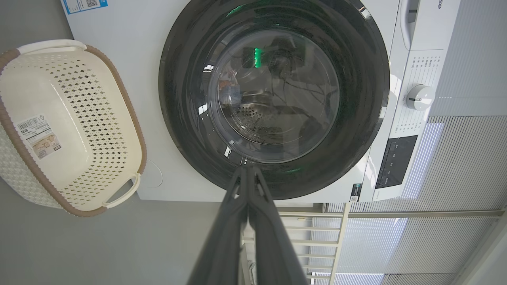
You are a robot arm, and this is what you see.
Compared to 2 cm, is the dial located at 420,97 wider? (yes/no)
yes
How far from the door located at 368,98 is the dial located at 420,97? Report lengths in cm. Round it.
10
